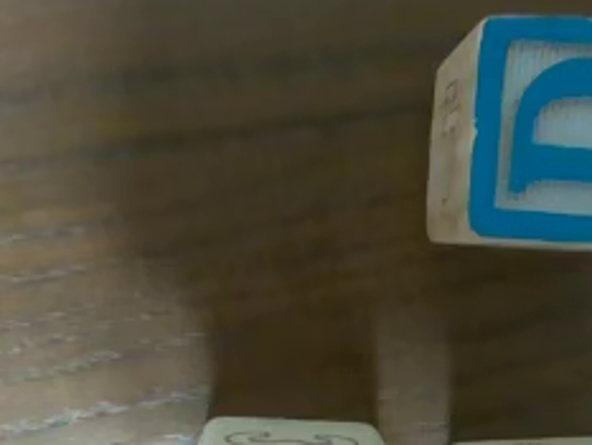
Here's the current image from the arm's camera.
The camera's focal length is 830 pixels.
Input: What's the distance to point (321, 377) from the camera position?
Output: Roughly 142 millimetres
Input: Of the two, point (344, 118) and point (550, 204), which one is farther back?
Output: Point (344, 118)
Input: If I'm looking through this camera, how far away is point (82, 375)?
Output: Roughly 140 millimetres
